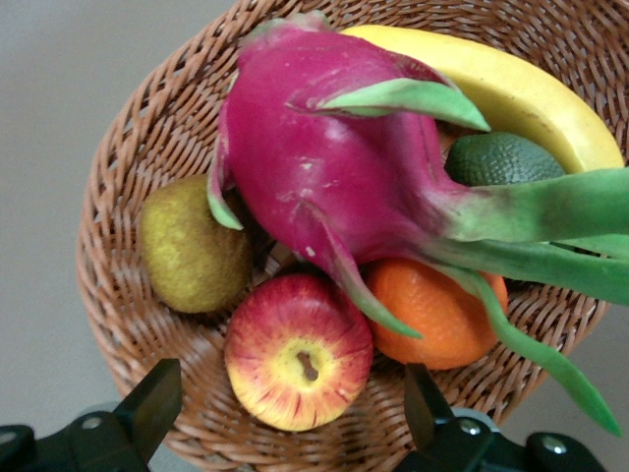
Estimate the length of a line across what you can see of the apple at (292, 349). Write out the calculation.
True size ≈ 6.7 cm
Opposite edges: (243, 300), (348, 405)
Size in pixels = √((348 - 243)² + (405 - 300)²) = 148 px
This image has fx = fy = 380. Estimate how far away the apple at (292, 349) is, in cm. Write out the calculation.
Distance = focal length × true size / size in pixels = 380 × 6.7 / 148 = 17.2 cm
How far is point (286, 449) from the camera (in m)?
0.177
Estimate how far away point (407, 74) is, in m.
0.164
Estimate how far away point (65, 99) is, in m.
0.248
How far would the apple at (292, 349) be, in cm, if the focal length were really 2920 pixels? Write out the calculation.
Distance = focal length × true size / size in pixels = 2920 × 6.7 / 148 = 132.2 cm
